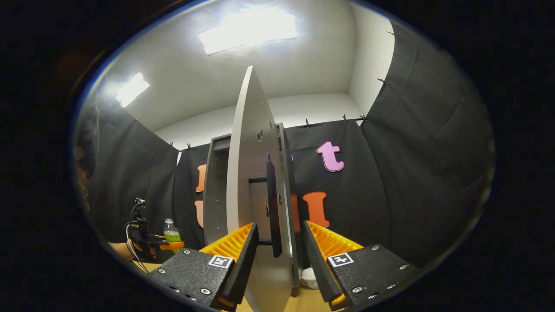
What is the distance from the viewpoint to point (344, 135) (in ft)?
3.691

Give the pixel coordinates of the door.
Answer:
(247,173)

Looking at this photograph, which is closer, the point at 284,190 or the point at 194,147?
the point at 284,190

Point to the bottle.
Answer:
[172, 234]

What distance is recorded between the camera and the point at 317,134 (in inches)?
47.07

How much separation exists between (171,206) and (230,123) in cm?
161.2

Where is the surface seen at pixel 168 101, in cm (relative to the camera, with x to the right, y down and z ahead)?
(-206.4, -123.3, 177.8)

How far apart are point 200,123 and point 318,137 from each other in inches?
82.86

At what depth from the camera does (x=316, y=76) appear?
1.894 meters

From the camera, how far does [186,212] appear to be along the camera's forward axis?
3.301ft

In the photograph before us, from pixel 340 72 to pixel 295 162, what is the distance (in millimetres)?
2037

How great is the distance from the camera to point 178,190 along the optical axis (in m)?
1.109

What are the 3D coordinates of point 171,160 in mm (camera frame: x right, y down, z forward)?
(-1273, 9, 1283)

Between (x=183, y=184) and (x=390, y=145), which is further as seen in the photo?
(x=183, y=184)

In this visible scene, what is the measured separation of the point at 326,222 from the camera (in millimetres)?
824

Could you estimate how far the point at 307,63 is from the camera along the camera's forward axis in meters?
1.616

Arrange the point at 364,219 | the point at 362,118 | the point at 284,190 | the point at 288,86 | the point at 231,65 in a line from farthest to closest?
the point at 288,86
the point at 231,65
the point at 362,118
the point at 364,219
the point at 284,190

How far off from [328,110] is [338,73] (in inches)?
32.22

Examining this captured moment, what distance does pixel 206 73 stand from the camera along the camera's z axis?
1527 millimetres
